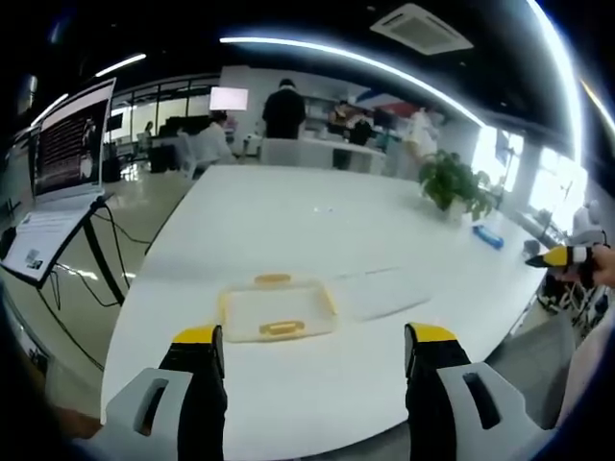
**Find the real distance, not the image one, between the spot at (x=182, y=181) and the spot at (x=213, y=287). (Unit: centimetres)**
332.4cm

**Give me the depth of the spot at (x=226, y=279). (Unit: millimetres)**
345mm

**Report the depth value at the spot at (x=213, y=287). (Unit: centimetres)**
32.1cm

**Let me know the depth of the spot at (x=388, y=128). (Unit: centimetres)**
372.8cm

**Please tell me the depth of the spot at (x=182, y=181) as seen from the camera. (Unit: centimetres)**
280.7cm

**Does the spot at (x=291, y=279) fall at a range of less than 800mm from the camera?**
yes

